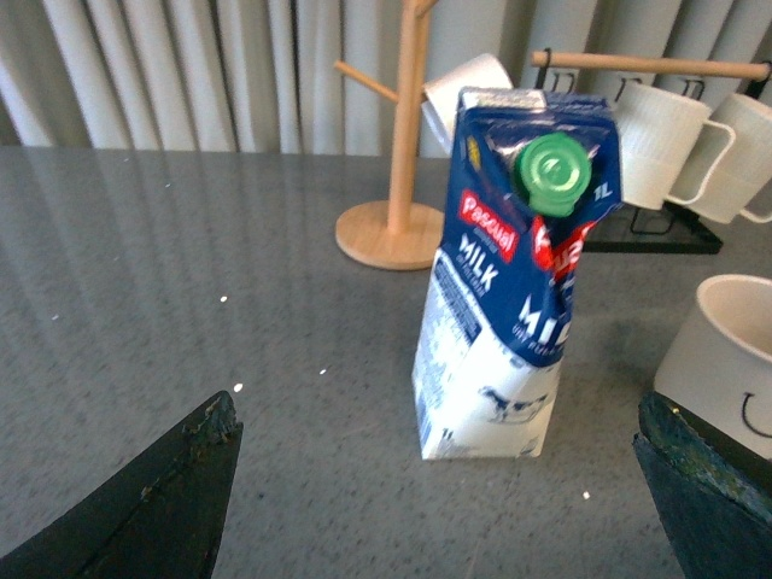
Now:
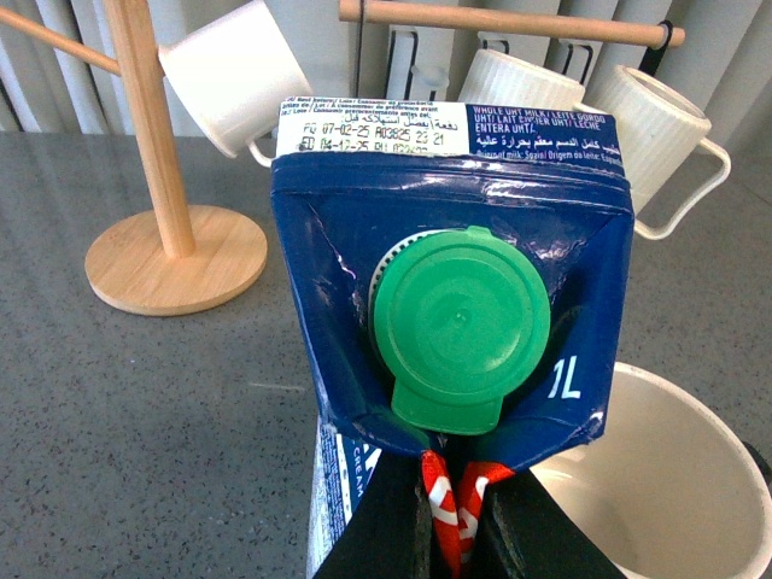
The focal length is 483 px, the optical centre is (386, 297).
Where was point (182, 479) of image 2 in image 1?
hidden
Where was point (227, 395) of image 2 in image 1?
hidden
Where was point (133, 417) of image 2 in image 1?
[407, 327]
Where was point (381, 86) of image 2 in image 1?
hidden
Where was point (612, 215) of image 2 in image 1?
moved
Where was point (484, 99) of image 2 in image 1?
[636, 118]
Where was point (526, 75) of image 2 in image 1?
[671, 100]
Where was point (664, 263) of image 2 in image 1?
[761, 249]
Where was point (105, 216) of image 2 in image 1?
[326, 208]
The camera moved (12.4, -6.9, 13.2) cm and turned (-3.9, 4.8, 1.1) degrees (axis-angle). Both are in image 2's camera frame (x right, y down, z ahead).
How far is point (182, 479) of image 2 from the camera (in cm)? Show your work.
In image 1: hidden, so can't triangulate
Depth by eye ≈ 24.1 cm
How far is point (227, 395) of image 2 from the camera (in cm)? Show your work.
In image 1: hidden, so can't triangulate
Depth by eye ≈ 28.3 cm
